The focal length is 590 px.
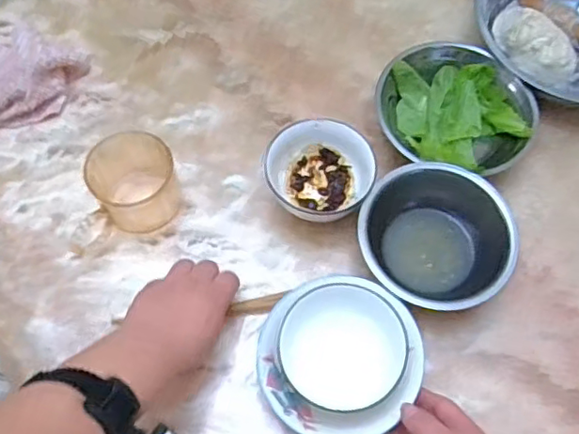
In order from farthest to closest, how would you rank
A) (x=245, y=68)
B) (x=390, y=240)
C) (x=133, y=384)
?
(x=245, y=68) > (x=390, y=240) > (x=133, y=384)

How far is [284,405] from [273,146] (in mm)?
250

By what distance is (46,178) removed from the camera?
649 mm

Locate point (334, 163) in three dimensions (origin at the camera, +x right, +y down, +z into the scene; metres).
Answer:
(0.049, -0.058, 0.635)

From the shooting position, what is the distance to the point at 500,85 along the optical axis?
649 millimetres

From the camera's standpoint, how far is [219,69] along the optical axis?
27.83 inches

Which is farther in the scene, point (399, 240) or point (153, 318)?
point (399, 240)

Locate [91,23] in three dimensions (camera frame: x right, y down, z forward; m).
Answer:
(-0.243, -0.239, 0.745)

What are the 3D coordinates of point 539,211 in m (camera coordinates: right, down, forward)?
(0.269, -0.006, 0.612)

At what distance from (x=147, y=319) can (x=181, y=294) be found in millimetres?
39

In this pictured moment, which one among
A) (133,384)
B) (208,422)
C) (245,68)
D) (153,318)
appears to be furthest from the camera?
(245,68)

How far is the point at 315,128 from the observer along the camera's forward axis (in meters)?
0.612

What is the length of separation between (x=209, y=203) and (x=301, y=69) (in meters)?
0.206

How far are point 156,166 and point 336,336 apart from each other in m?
0.267

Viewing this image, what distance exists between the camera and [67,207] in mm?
639

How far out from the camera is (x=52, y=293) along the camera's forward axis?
23.42 inches

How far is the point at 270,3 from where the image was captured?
745 millimetres

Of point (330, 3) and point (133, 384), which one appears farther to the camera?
point (330, 3)

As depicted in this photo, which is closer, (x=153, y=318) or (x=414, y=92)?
(x=153, y=318)

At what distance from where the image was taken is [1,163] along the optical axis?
652 millimetres

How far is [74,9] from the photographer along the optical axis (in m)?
0.750

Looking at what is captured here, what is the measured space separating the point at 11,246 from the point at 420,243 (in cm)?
41.6

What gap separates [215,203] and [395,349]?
250 mm
